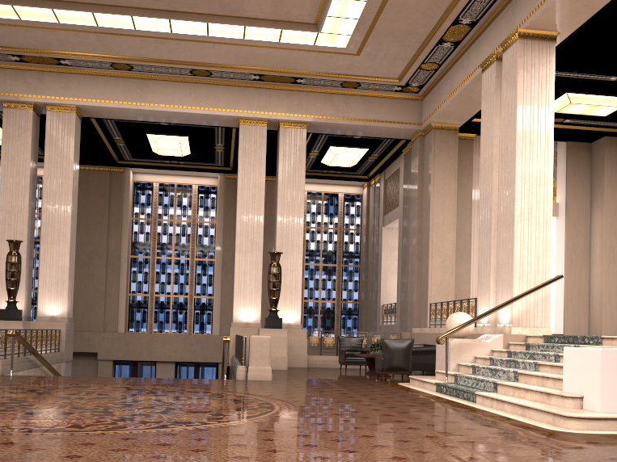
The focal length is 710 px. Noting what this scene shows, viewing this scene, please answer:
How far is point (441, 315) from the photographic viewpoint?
16777 millimetres

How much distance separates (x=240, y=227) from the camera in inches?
723

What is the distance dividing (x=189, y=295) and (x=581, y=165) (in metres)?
13.5

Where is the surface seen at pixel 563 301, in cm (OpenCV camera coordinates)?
(694, 192, 1923)

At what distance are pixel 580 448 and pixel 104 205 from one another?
2120cm

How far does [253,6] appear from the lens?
15.0 meters

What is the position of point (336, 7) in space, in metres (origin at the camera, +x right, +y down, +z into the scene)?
(0.56, -4.37, 14.57)

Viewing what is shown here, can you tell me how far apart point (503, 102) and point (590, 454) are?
909 centimetres

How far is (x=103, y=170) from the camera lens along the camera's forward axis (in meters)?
24.8

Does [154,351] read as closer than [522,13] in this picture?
No

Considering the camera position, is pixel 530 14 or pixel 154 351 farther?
pixel 154 351

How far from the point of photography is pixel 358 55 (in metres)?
16.9

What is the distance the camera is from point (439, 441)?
5.89 metres

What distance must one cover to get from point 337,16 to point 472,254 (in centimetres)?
747

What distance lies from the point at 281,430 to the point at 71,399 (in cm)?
351

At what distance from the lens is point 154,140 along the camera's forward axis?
21.2 meters

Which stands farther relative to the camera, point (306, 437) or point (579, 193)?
point (579, 193)

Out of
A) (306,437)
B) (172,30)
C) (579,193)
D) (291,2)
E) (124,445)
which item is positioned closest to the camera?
(124,445)

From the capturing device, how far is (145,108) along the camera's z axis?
1829 centimetres

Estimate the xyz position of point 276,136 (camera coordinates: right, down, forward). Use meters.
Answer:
(-0.90, -2.62, 20.30)

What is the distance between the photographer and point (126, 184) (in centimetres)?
2488

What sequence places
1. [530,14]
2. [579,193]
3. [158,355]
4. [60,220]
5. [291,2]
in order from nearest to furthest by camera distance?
1. [530,14]
2. [291,2]
3. [60,220]
4. [579,193]
5. [158,355]

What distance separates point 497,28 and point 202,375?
1538 centimetres
